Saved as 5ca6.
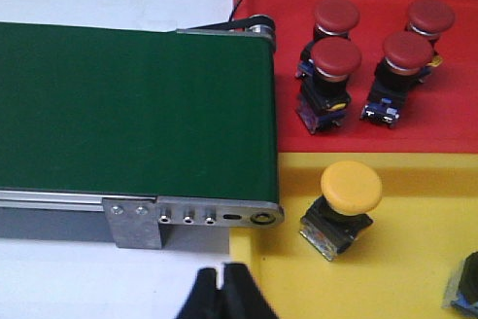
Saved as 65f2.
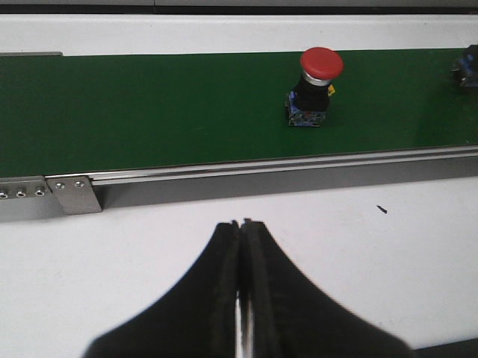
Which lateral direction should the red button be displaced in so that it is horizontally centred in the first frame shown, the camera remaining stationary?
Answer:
Left
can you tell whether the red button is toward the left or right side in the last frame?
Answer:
Right
